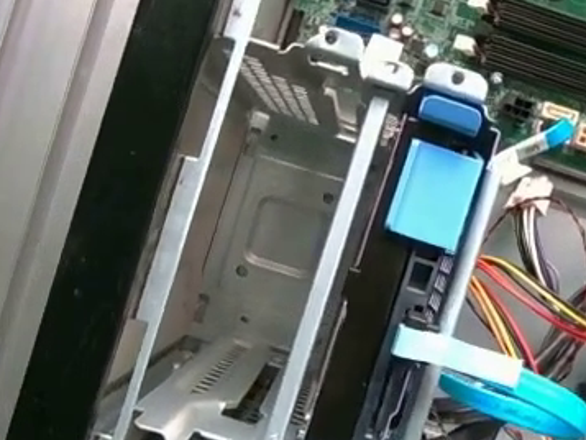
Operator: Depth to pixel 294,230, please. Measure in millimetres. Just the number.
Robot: 336
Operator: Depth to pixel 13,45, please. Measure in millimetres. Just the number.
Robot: 355
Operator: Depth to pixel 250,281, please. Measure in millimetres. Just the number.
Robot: 337
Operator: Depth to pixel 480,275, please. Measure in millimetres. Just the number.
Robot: 301
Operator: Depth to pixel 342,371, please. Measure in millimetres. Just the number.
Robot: 182
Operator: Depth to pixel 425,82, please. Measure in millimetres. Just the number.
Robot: 174
